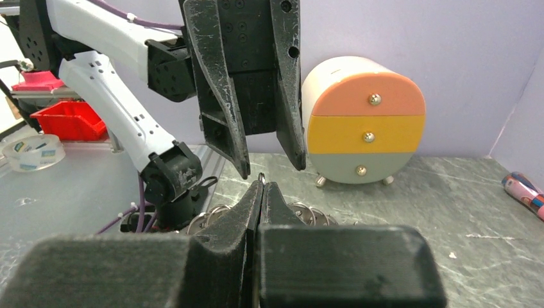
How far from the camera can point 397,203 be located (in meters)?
0.572

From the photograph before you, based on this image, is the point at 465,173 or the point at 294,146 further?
the point at 465,173

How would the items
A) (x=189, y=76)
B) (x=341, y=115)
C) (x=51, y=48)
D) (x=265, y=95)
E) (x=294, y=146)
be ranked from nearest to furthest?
1. (x=294, y=146)
2. (x=265, y=95)
3. (x=189, y=76)
4. (x=51, y=48)
5. (x=341, y=115)

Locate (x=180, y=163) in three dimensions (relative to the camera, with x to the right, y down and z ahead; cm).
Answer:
(-15.3, 1.8, 44.1)

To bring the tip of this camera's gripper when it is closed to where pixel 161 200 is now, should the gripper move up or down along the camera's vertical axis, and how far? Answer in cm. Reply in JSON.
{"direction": "down", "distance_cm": 5.7}

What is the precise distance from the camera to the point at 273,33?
0.188m

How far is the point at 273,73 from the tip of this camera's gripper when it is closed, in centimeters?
8.8

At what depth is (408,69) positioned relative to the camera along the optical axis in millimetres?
655

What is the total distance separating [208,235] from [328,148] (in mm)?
489

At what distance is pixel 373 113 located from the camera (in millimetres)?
516

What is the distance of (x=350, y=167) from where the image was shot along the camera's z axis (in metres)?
0.572

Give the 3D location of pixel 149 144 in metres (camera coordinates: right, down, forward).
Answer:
(-0.196, -0.012, 0.427)

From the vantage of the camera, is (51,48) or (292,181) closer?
(51,48)

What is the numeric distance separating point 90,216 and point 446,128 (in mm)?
849

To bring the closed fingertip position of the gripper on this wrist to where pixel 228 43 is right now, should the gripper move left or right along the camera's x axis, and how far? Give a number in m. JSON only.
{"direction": "left", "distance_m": 0.027}

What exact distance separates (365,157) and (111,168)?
593mm

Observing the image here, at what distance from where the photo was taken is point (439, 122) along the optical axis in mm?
721

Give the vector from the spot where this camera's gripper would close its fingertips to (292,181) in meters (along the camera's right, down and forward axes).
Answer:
(0.040, 0.047, 0.489)

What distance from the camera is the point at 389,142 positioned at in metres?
0.547

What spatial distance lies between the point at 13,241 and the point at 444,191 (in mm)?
833

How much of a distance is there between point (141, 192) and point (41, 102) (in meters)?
1.056

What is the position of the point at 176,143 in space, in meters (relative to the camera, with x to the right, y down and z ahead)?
(-0.166, -0.015, 0.461)

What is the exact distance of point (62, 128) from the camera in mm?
772

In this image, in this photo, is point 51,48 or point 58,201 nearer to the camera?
point 51,48

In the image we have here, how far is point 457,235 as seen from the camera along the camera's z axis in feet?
1.628

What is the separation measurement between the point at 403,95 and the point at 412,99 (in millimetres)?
20

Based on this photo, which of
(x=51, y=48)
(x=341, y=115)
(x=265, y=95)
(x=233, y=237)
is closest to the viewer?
(x=233, y=237)
